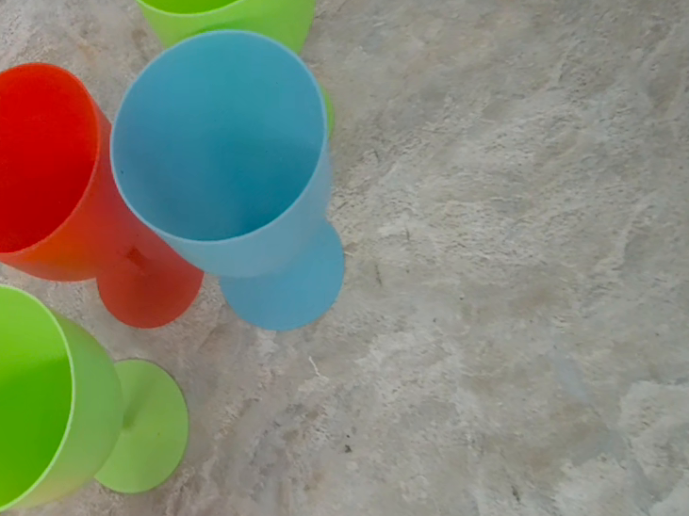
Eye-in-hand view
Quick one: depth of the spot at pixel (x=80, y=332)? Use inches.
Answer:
9.5 in.
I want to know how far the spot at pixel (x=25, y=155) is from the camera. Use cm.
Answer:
27.6 cm.
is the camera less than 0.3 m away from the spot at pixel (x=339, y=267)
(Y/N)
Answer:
N.
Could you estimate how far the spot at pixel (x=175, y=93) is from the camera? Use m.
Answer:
0.263 m.
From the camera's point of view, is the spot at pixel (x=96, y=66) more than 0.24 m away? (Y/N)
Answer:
Y.
